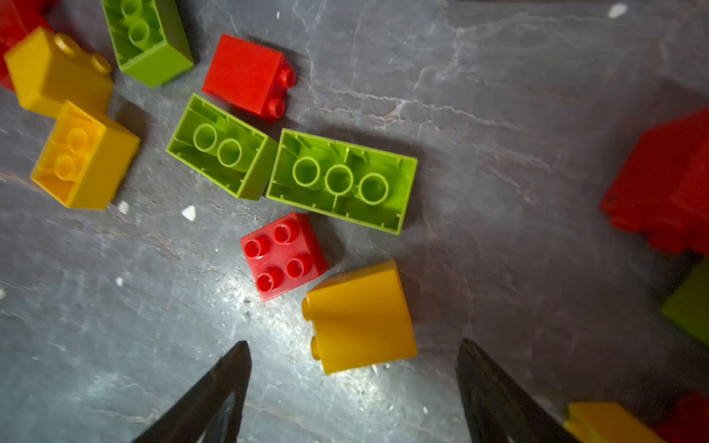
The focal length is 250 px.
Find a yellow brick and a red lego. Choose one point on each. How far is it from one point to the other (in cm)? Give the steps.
Yellow brick: pixel (355, 308), depth ≈ 10.2 cm
Red lego: pixel (249, 76), depth ≈ 13.1 cm
Difference in the image plane ≈ 11.8 cm
Depth difference = 13.1 − 10.2 = 2.9 cm
Straight-line distance = √(difference in the image plane² + depth difference²) = √(11.8² + 2.9²) = 12.2 cm
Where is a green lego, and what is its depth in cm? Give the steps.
Location: (338, 179)
Edges: (275, 163), (408, 197)
Size in pixels = √((408 − 275)² + (197 − 163)²) = 137 px
Actual size ≈ 6.5 cm
Distance = focal length × actual size / size in pixels = 250 × 6.5 / 137 = 11.9 cm
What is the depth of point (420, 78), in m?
0.130
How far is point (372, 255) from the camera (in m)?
0.131
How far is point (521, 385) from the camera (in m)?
0.117
